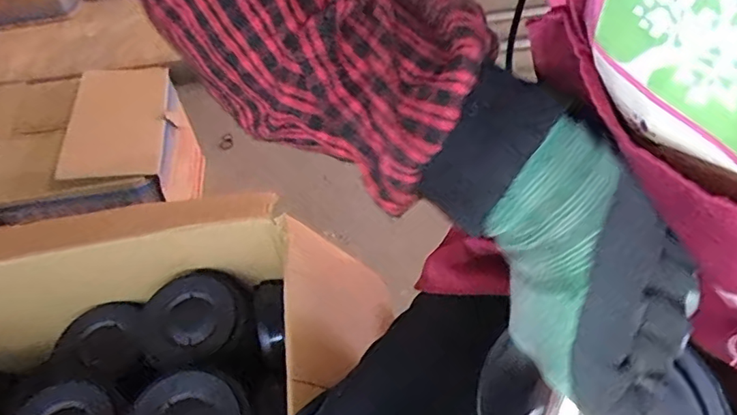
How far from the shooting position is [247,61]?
224 mm

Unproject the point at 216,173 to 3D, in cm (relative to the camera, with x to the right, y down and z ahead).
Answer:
(-44.3, -10.0, 158.2)

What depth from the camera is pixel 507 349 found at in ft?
1.042

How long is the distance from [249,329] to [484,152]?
536 millimetres

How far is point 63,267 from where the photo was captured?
0.680 m

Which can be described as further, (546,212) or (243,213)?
(243,213)

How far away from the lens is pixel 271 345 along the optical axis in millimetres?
692

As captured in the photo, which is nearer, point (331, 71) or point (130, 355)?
point (331, 71)

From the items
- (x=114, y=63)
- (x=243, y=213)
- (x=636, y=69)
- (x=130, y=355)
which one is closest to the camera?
(x=636, y=69)

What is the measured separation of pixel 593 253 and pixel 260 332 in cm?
55.4

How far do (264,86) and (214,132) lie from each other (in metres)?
1.705

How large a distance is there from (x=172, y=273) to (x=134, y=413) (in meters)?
0.196

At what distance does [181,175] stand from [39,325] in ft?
2.623

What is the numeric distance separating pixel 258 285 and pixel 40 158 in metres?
0.952

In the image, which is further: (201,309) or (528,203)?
(201,309)

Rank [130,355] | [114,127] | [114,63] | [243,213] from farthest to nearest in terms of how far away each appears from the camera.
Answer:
[114,63] > [114,127] > [243,213] > [130,355]

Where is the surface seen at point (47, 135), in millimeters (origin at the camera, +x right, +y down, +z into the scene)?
(-811, -182, 1372)

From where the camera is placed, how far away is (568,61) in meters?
0.235

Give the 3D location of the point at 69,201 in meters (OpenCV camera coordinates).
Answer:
(-0.736, -0.014, 1.337)

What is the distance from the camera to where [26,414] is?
1.880 feet

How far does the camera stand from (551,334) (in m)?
0.208

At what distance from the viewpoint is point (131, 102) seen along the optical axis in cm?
141.9

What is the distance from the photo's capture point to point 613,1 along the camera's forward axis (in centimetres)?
16.5
